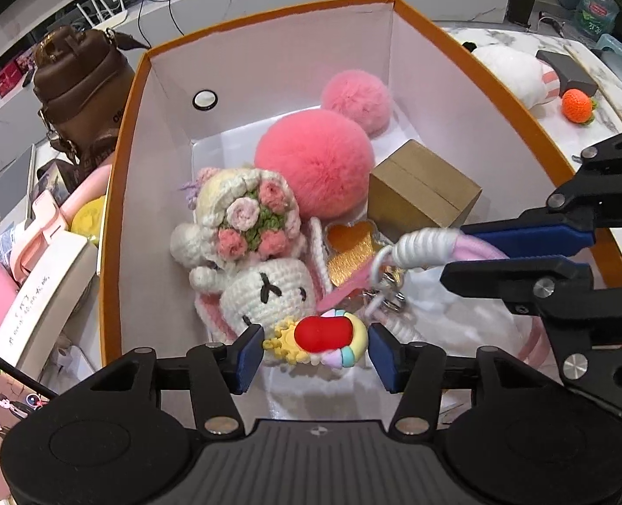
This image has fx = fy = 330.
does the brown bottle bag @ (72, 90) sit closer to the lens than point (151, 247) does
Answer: no
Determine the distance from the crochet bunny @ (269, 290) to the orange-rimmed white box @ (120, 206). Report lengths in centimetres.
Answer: ~8.7 cm
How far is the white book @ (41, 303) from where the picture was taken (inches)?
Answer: That's 7.1 in.
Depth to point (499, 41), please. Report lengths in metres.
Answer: Point (499, 41) sits about 0.359 m away.
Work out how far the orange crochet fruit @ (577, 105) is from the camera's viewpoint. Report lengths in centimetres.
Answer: 25.1 cm.
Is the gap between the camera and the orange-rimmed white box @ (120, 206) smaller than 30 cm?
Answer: yes
